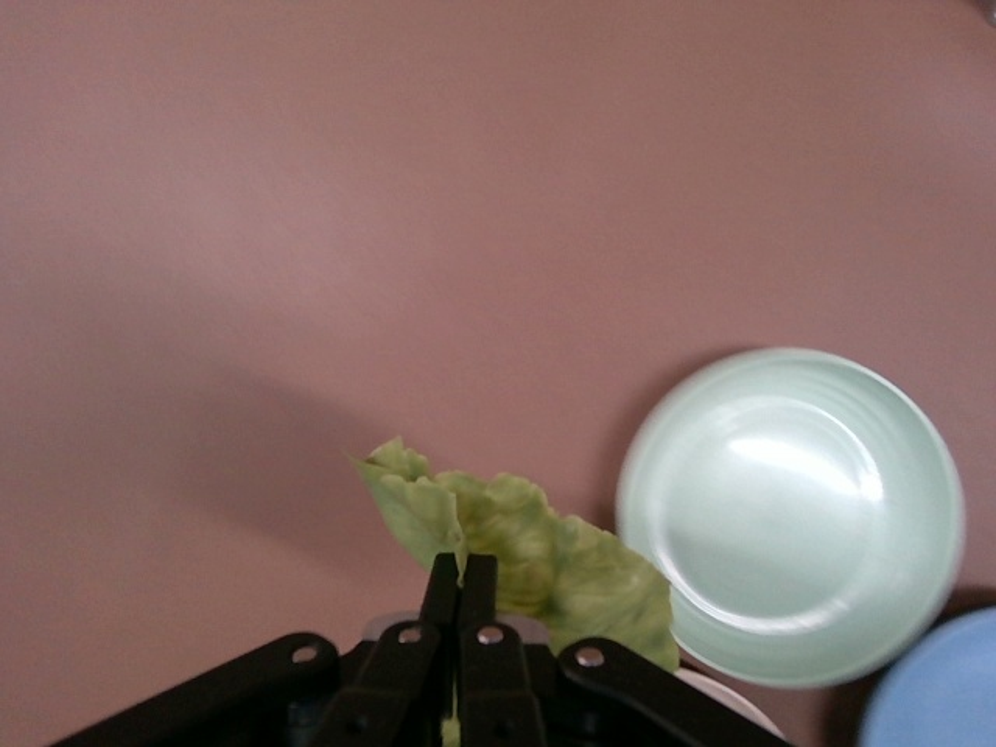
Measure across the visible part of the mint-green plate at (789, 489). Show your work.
Real span ≈ 19.8 cm
Edges: (714, 365), (878, 665)
Apparent span = √((878 - 714)² + (665 - 365)²) = 342 px
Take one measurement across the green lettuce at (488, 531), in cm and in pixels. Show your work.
Real span ≈ 10.4 cm
Edges: (371, 455), (678, 654)
Apparent span = √((678 - 371)² + (654 - 455)²) = 366 px
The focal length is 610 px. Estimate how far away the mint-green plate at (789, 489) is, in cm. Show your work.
Distance from the camera = focal length · real span / apparent span = 610 · 19.8 / 342 = 35.3 cm
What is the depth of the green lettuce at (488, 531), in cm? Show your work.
Distance from the camera = focal length · real span / apparent span = 610 · 10.4 / 366 = 17.3 cm
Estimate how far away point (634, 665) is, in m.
0.11
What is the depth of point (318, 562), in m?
0.39
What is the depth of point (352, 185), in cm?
38.4
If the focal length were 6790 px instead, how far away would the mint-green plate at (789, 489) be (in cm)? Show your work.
Distance from the camera = focal length · real span / apparent span = 6790 · 19.8 / 342 = 393.1 cm
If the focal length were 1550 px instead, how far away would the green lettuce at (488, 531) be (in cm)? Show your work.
Distance from the camera = focal length · real span / apparent span = 1550 · 10.4 / 366 = 44.0 cm
